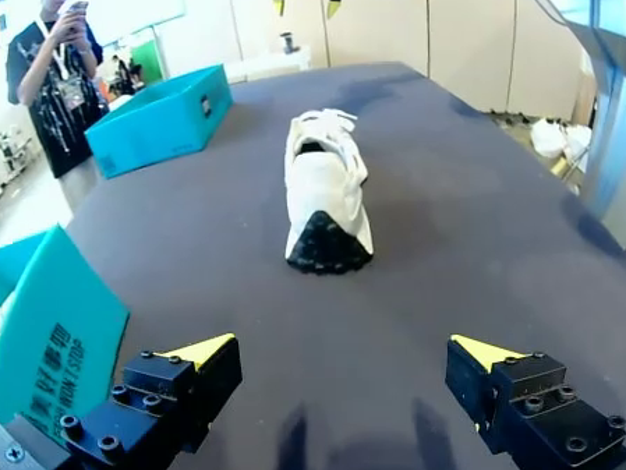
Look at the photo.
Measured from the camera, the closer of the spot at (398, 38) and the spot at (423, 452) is the spot at (423, 452).
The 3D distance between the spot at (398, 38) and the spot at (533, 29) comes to 4.2 feet.
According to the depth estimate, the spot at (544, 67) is 5.7 feet from the camera.
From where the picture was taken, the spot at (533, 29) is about 5.0 feet away.
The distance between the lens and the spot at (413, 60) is 6.5 feet.
